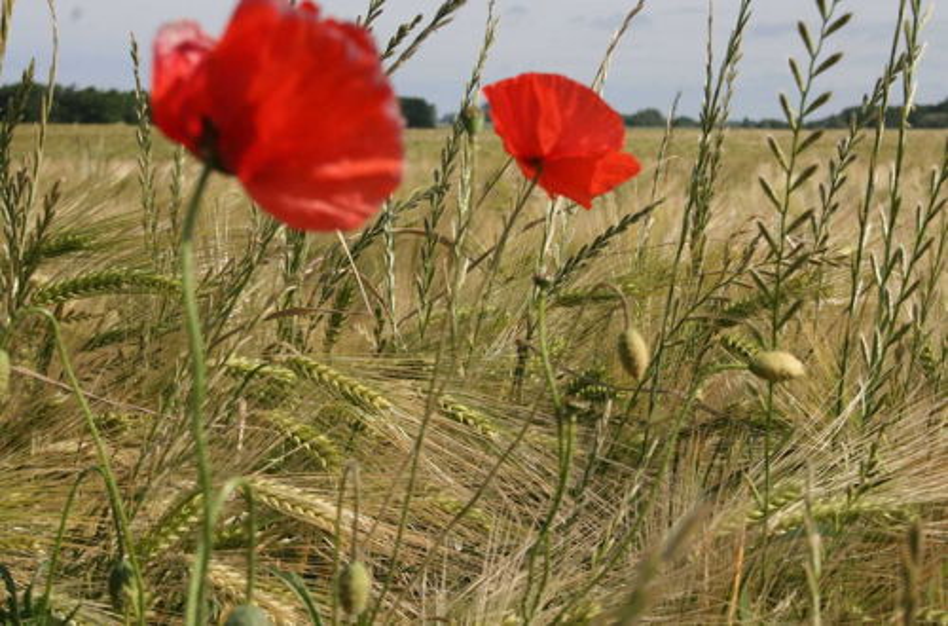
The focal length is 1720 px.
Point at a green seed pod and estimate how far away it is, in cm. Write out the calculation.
Location: (776, 367)
Opposite edges: (749, 365), (804, 368)
Apparent size = √((804 - 749)² + (368 - 365)²) = 55 px
Actual size ≈ 2.1 cm
Depth = focal length · actual size / apparent size = 1720 · 2.1 / 55 = 65.7 cm
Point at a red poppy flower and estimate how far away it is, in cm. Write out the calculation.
Location: (562, 135)
Opposite edges: (493, 84), (624, 181)
Apparent size = √((624 - 493)² + (181 - 84)²) = 163 px
Actual size ≈ 6.4 cm
Depth = focal length · actual size / apparent size = 1720 · 6.4 / 163 = 67.5 cm
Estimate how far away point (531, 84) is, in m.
0.681
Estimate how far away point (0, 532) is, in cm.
75.5
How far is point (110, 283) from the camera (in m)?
0.959
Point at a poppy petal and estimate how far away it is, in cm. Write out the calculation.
Location: (323, 192)
Opposite edges: (251, 196), (397, 183)
Apparent size = √((397 - 251)² + (196 - 183)²) = 147 px
Actual size ≈ 4.2 cm
Depth = focal length · actual size / apparent size = 1720 · 4.2 / 147 = 49.1 cm
